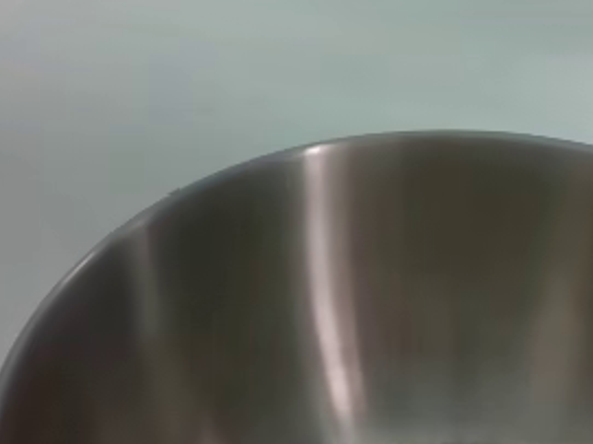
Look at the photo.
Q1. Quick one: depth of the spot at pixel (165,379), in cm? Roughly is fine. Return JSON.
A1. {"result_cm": 35}

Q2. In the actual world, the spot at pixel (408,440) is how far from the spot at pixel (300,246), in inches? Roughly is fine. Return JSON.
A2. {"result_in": 3}

